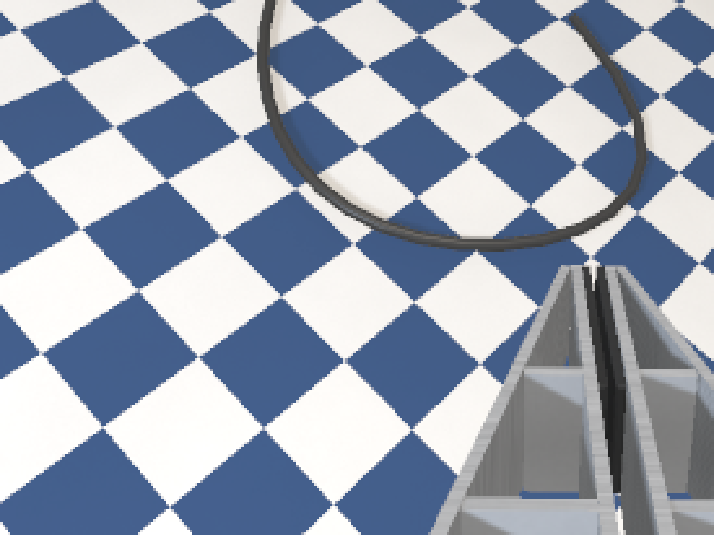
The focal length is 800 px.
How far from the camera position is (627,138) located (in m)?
0.248

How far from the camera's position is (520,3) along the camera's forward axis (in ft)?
0.915

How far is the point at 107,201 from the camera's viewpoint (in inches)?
9.01

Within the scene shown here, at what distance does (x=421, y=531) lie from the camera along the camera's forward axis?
0.188m

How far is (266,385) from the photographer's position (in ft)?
0.669
